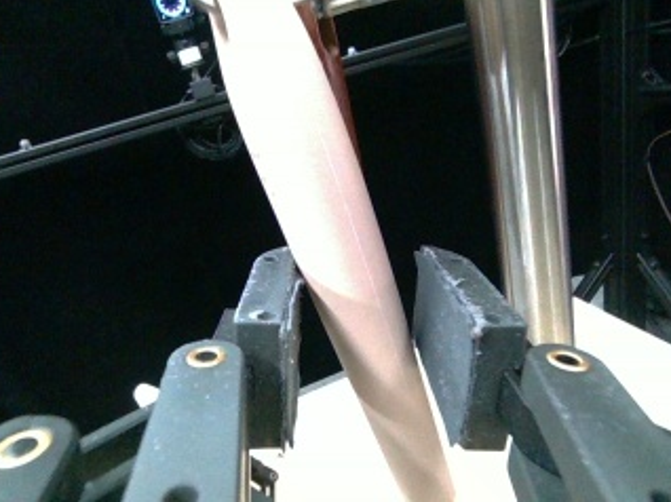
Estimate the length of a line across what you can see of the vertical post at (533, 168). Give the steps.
Real span ≈ 1.6 cm
Opposite edges: (495, 171), (562, 166)
Span in the image = √((562 - 495)² + (171 - 166)²) = 67 px
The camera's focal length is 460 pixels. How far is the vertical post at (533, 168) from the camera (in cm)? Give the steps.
Depth = focal length · real span / span in the image = 460 · 1.6 / 67 = 11.0 cm
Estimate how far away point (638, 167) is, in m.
1.25
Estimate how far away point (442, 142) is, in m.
1.17
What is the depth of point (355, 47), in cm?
102.1
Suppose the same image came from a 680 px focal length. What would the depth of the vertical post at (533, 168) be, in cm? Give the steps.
Depth = focal length · real span / span in the image = 680 · 1.6 / 67 = 16.2 cm
